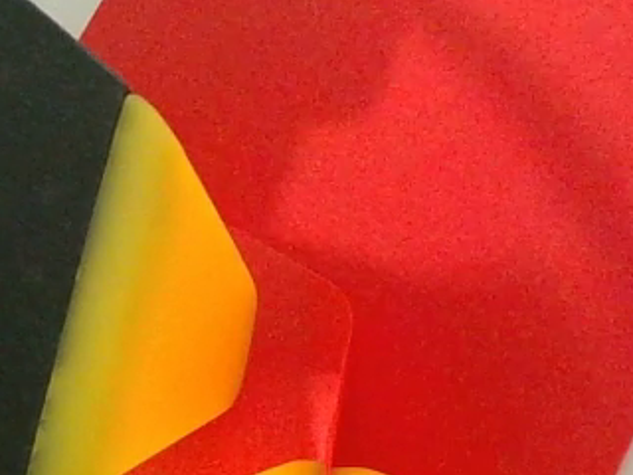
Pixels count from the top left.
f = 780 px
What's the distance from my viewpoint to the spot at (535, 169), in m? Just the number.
0.100
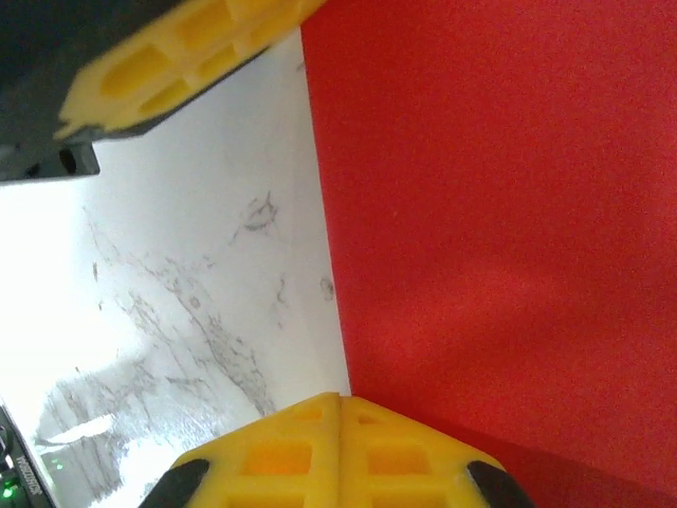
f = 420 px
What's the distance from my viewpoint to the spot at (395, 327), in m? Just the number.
0.081
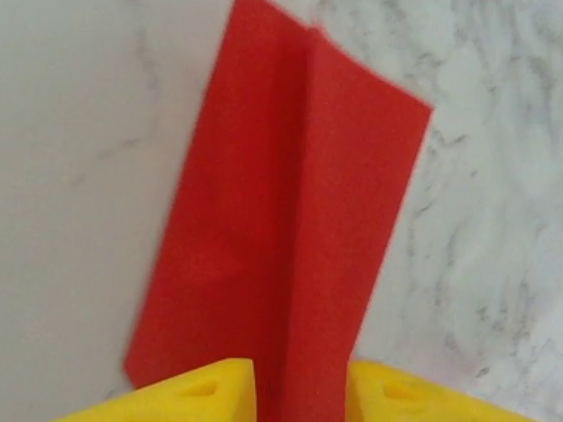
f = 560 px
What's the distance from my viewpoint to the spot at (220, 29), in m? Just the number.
0.138
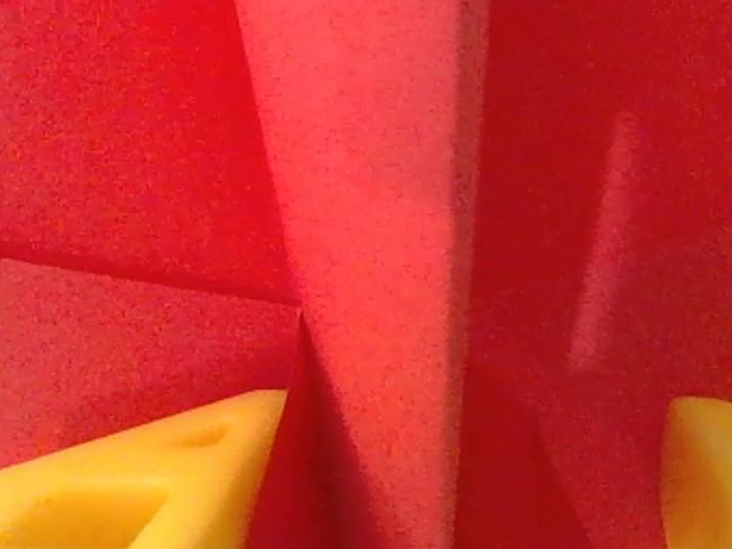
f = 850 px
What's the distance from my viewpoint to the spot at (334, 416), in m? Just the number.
0.091
